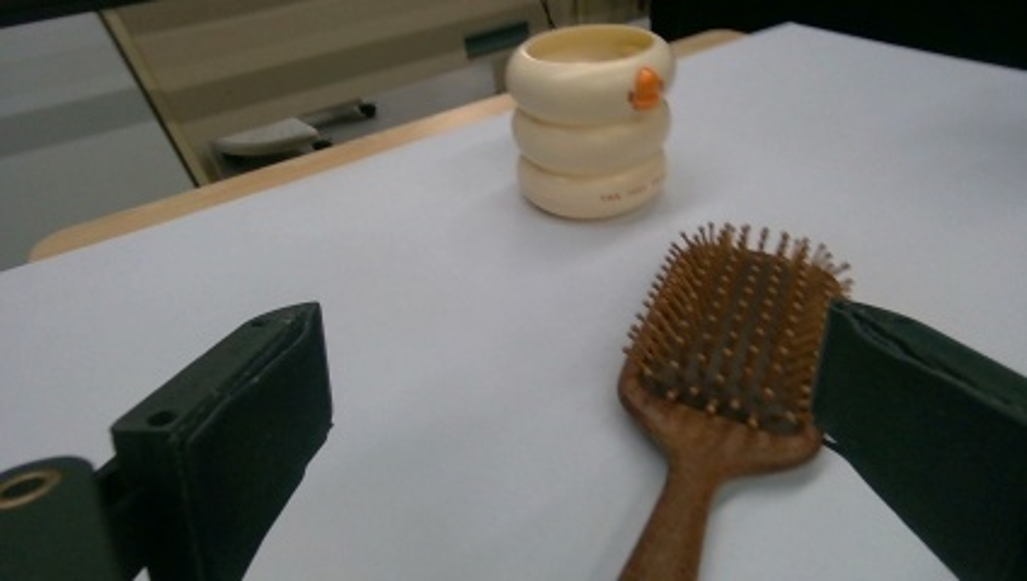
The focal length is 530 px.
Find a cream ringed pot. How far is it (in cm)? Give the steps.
Location: (589, 73)
Edges: (507, 75), (672, 75)
Apparent size = 672 - 507 = 165 px
Physical size: about 9.5 cm
Depth = focal length * physical size / apparent size = 530 * 9.5 / 165 = 30.5 cm
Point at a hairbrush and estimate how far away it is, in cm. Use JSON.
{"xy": [715, 388], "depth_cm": 20.8}
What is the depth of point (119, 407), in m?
0.262
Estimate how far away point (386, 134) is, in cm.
54.4
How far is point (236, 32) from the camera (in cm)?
120.5
